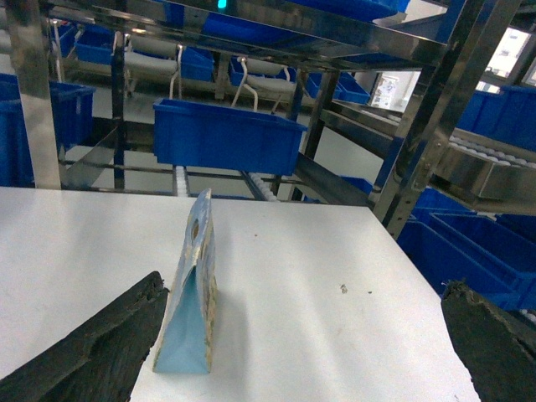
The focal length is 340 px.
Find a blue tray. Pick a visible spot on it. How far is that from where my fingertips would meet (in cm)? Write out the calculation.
Where the fingertips would meet: at (304, 284), depth ≈ 10.1 cm
Blue tray: at (196, 134), depth ≈ 100.4 cm
Ahead = object depth - fingertip depth = 100.4 - 10.1 = 90.3 cm
Right of the fingertips ≈ -24.3 cm
Down from the fingertips ≈ -24.6 cm
Total distance = √(ahead² + right² + down²) = √(90.3² + (-24.3)² + (-24.6)²) = 96.7 cm
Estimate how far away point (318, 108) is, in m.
1.308
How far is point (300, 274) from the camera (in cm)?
51.8
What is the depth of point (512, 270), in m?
1.124
